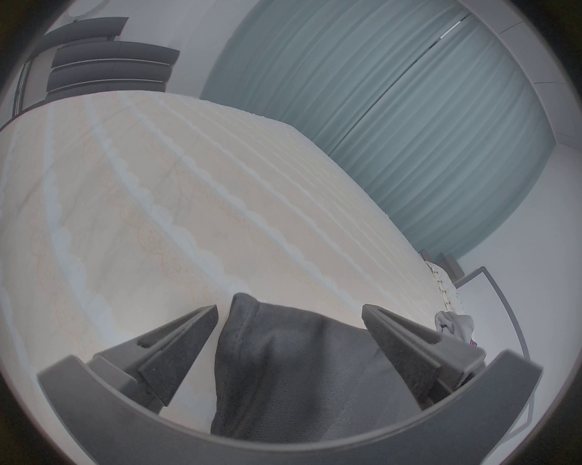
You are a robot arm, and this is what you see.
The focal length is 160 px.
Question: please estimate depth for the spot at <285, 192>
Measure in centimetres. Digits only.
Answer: 25.7

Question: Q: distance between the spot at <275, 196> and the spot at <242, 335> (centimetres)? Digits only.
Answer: 18.6

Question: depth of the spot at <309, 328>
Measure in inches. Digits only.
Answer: 4.5

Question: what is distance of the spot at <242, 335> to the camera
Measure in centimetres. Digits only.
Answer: 9.0

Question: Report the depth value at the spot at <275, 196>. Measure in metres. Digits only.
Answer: 0.231

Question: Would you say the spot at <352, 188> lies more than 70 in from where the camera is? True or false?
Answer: false

